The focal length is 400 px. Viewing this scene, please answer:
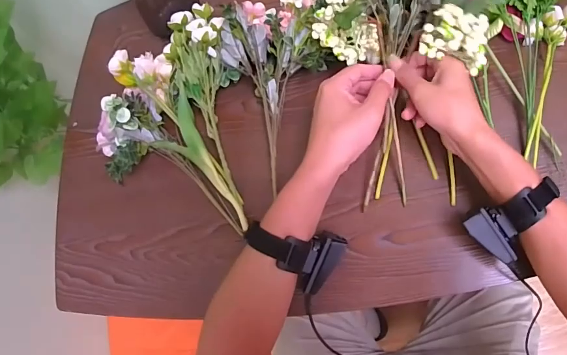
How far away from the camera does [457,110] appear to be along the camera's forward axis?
36.2 centimetres

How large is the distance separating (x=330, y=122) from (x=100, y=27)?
61.1 centimetres

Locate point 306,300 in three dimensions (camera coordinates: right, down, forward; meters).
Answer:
(0.022, 0.144, 0.453)

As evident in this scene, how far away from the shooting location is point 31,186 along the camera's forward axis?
0.729 m

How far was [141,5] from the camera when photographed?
59.4 centimetres

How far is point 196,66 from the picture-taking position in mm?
514

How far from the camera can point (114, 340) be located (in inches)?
37.38

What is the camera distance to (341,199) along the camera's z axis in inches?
18.93

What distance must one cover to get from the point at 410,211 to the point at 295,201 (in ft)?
0.489

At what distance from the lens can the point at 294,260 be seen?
0.398 meters

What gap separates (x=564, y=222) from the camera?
308mm

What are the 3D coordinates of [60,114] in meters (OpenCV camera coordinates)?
(-0.469, -0.110, 0.727)

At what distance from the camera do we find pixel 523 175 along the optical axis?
332 millimetres

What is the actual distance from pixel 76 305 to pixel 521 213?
646 millimetres

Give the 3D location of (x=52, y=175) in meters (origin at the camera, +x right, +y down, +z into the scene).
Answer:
(-0.490, 0.012, 0.736)
